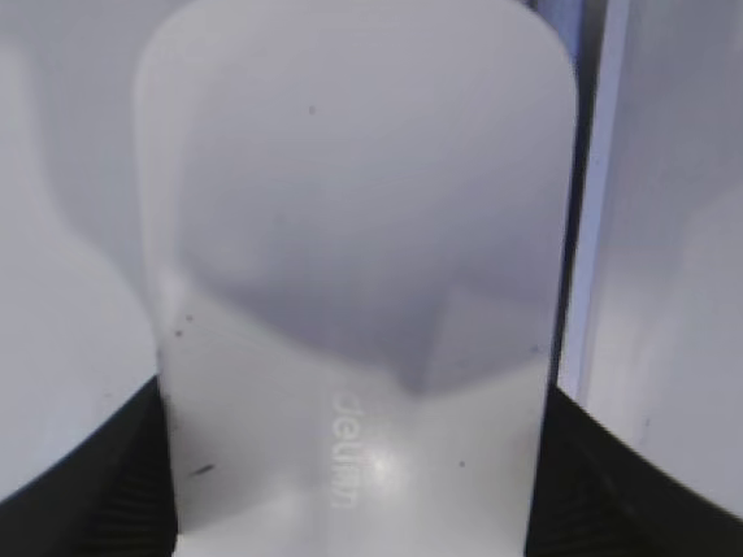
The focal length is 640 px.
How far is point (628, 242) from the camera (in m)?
0.143
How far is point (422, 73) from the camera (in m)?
0.084
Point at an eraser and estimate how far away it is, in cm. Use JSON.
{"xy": [351, 251], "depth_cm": 9.1}
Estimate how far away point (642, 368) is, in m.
0.158
